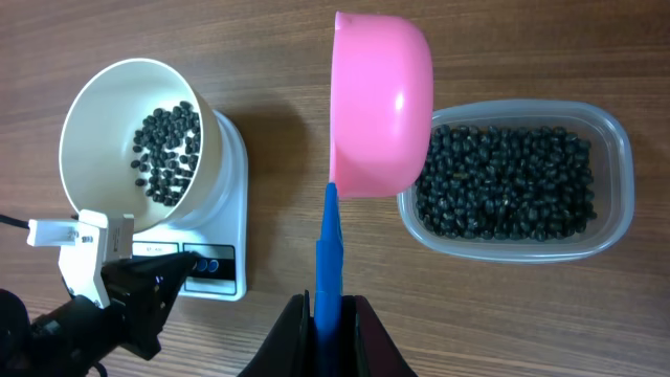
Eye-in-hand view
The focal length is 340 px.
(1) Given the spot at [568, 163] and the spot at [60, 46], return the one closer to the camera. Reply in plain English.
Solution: The spot at [568, 163], I think.
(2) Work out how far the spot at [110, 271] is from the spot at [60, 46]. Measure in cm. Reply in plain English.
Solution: Roughly 41.3 centimeters in a straight line.
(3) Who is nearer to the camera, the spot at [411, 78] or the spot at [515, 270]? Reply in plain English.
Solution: The spot at [411, 78] is nearer the lens.
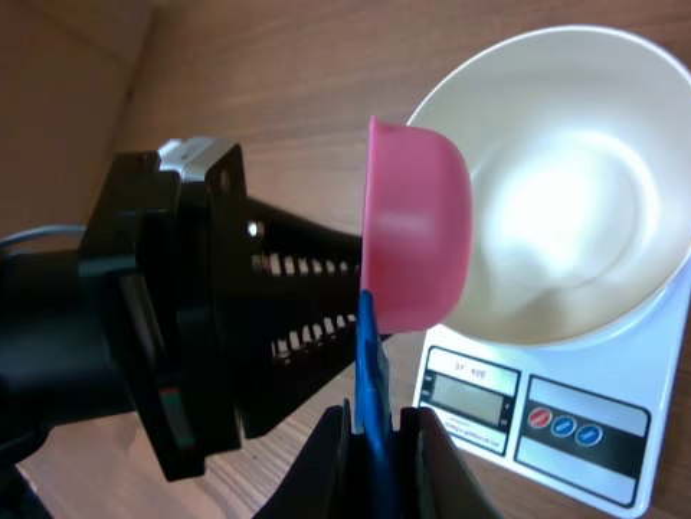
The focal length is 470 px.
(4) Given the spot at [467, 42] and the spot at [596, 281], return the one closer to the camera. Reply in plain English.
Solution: The spot at [596, 281], I think.
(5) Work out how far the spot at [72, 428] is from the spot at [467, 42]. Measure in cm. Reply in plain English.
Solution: Roughly 71.0 centimeters in a straight line.
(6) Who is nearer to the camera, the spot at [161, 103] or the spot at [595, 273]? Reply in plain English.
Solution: The spot at [595, 273] is nearer the lens.
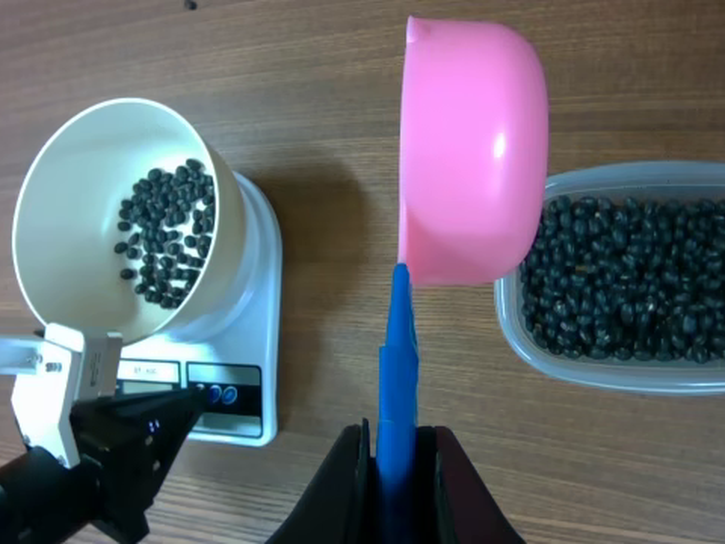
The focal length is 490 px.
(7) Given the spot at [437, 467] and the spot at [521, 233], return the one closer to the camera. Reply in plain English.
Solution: The spot at [437, 467], I think.
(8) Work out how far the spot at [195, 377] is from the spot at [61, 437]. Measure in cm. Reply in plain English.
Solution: Roughly 12.2 centimeters in a straight line.
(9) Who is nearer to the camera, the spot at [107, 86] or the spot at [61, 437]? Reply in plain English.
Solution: The spot at [61, 437] is nearer the lens.
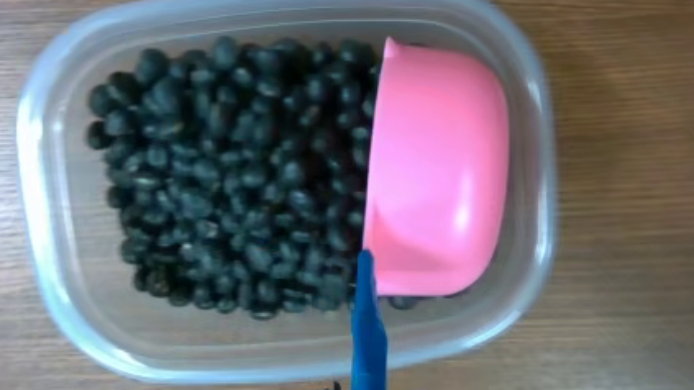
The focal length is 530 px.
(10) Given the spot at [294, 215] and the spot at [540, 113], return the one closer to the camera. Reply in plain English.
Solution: The spot at [540, 113], I think.
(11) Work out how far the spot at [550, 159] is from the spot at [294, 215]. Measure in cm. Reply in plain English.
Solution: Roughly 8.7 centimeters in a straight line.
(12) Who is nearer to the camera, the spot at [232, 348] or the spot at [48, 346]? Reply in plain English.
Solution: The spot at [232, 348] is nearer the lens.
